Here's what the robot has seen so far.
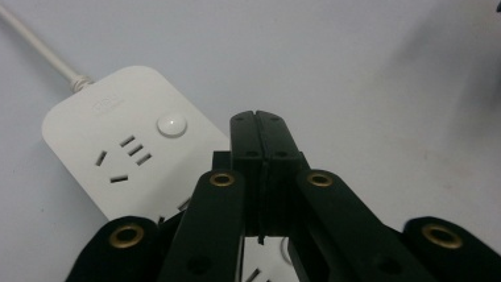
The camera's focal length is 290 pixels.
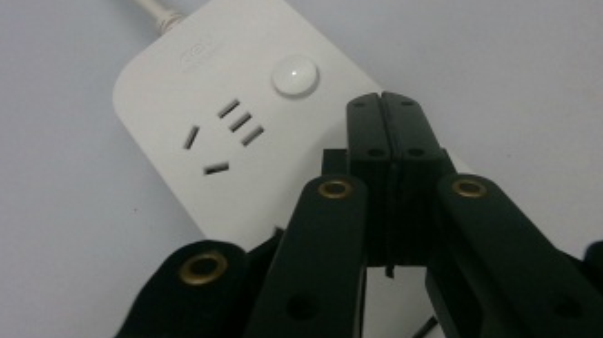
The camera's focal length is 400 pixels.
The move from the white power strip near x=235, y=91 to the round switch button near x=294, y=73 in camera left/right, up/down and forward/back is 2 cm right, 1 cm up and 0 cm back.
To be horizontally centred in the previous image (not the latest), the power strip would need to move right.
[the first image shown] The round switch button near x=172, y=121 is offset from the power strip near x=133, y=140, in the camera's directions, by 2 cm right, 1 cm up and 1 cm forward.
